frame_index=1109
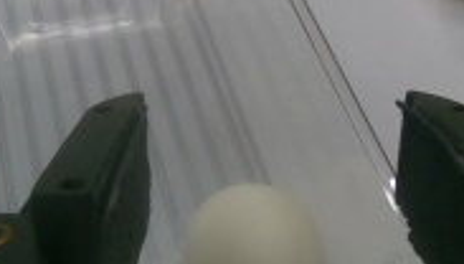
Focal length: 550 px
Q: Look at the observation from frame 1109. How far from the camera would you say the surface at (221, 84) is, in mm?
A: 216 millimeters.
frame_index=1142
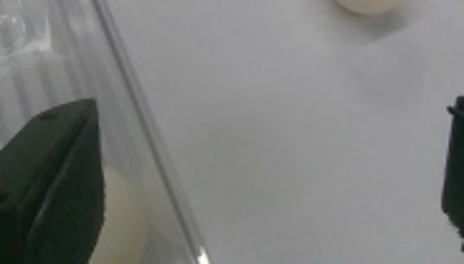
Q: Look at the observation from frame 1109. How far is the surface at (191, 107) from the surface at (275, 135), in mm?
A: 33 millimeters.
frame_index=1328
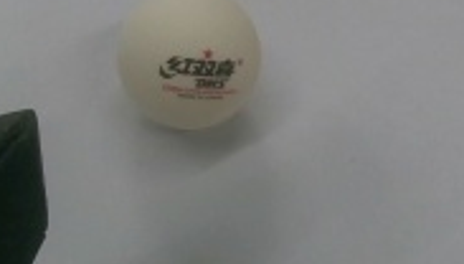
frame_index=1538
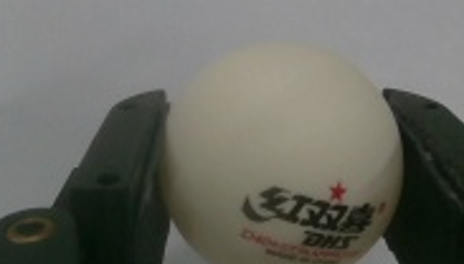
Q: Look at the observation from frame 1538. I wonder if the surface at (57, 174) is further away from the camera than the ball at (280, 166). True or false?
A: True.
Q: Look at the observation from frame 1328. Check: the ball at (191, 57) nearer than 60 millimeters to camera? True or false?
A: False.
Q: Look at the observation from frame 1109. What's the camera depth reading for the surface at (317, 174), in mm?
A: 202 millimeters.
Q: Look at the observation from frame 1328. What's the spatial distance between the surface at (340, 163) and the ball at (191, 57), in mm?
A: 58 millimeters.
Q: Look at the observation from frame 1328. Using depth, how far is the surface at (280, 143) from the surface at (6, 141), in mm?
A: 94 millimeters.
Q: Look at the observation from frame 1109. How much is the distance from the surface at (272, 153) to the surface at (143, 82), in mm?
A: 57 millimeters.
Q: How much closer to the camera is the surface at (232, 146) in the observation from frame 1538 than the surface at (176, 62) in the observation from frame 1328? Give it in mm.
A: 65 millimeters.
